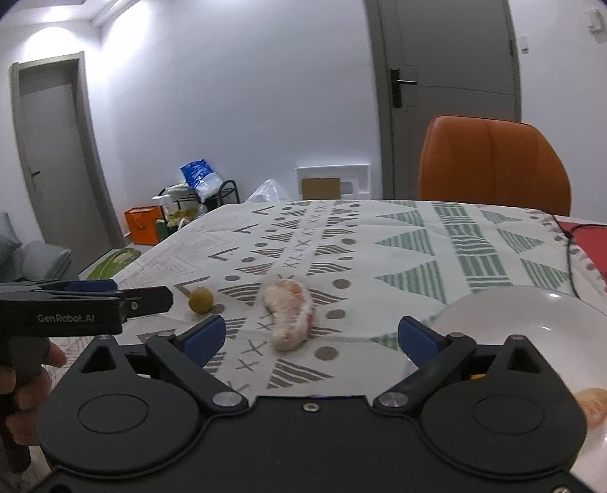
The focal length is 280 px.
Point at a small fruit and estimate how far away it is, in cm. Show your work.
Pixel: (200, 300)
Opposite edges: (201, 286), (201, 314)
Apparent size = 314 - 286 = 28 px
True size ~ 2.8 cm
Distance = focal length * true size / apparent size = 280 * 2.8 / 28 = 28.0 cm
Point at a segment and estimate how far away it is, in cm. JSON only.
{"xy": [290, 317], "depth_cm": 23.8}
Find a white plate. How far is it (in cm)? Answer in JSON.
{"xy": [531, 322], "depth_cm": 17.1}
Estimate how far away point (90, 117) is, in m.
1.715
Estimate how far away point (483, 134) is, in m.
0.615
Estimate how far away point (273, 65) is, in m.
1.451
